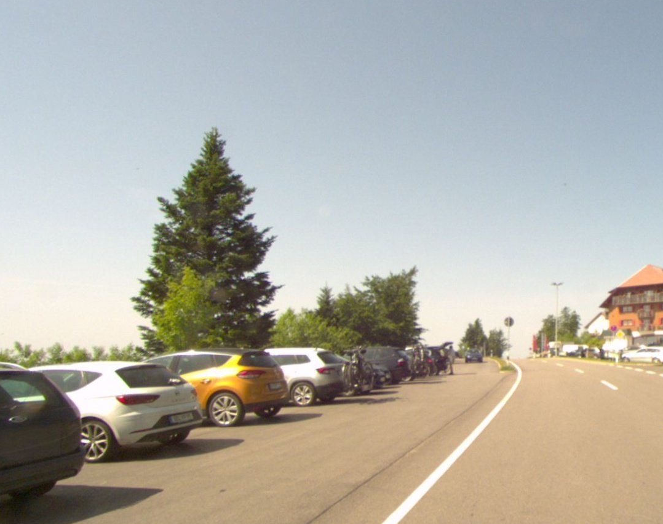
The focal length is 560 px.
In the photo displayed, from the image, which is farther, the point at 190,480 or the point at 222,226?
the point at 222,226

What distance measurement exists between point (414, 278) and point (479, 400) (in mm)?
39143

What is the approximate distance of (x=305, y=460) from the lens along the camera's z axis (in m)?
8.50

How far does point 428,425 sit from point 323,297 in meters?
42.7

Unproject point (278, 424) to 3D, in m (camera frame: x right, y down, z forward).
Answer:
(-1.06, 3.61, 12.86)

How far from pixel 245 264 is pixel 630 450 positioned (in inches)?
814

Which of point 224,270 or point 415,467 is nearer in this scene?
point 415,467

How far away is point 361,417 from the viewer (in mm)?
13078

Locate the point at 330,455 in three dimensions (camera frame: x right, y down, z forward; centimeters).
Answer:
(2, 298, 866)

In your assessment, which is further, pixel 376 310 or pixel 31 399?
pixel 376 310

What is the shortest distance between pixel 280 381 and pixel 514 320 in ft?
76.0

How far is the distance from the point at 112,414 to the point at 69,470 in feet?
7.69

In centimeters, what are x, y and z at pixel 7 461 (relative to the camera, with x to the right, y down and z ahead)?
(-281, 187, 594)

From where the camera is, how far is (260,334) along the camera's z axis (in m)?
26.9

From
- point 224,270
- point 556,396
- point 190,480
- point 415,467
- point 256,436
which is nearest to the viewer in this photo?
point 415,467

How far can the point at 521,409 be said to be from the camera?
41.7 feet

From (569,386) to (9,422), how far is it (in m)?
17.0

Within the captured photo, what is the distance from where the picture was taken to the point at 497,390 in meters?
18.2

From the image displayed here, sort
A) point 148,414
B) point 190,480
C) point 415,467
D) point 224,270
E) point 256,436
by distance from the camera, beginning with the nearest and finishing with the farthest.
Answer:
point 415,467, point 190,480, point 148,414, point 256,436, point 224,270

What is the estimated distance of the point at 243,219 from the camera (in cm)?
2898

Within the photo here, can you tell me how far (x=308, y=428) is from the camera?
11702mm

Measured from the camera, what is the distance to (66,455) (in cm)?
634

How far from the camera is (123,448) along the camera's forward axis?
28.4 ft
